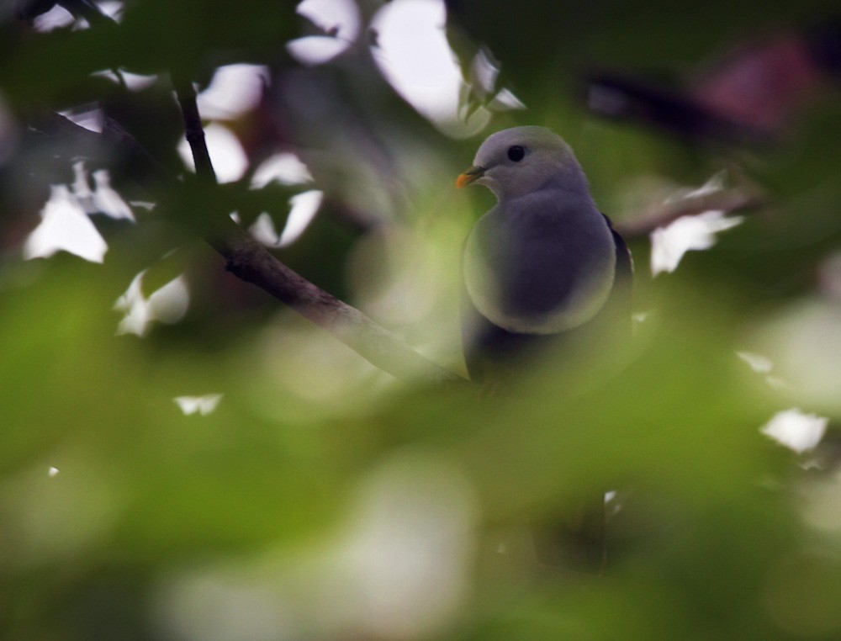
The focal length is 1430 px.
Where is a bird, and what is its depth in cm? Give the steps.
Pixel: (540, 284)
Edge pixels: (523, 126), (570, 567)
Size in the image = √((570 - 523)² + (567 - 126)²) = 443 px
True size ≈ 31.9 cm
Depth = focal length · true size / size in the image = 1430 · 31.9 / 443 = 103.0 cm
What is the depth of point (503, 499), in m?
0.447
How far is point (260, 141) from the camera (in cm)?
102.9
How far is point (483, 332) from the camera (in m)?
1.109
